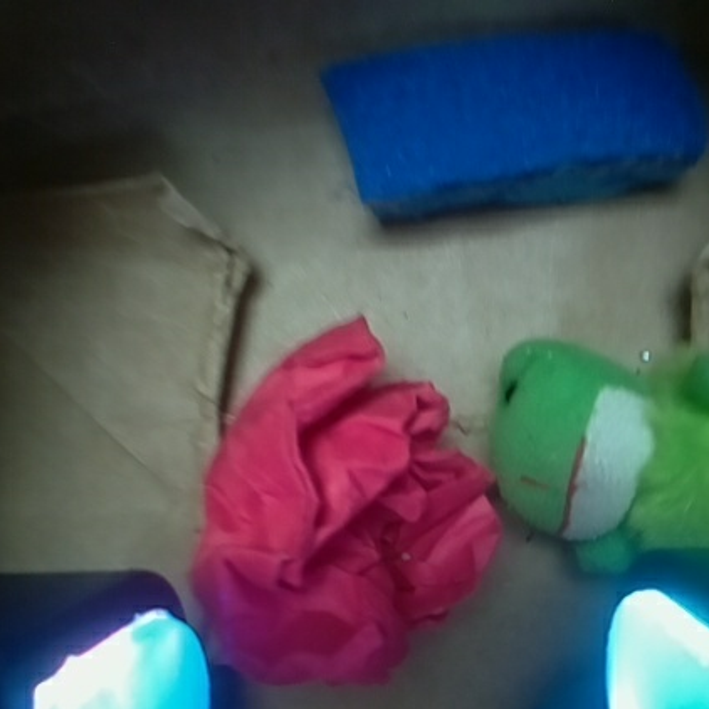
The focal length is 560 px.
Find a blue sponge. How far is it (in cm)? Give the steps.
Pixel: (530, 118)
Edge pixels: (344, 139), (700, 101)
Size in the image = sqrt((700 - 344)**2 + (139 - 101)**2) = 358 px
True size ~ 6.8 cm
Distance = focal length * true size / size in the image = 560 * 6.8 / 358 = 10.6 cm
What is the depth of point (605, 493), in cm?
9.4
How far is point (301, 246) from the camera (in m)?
0.126
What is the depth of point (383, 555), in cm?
9.9
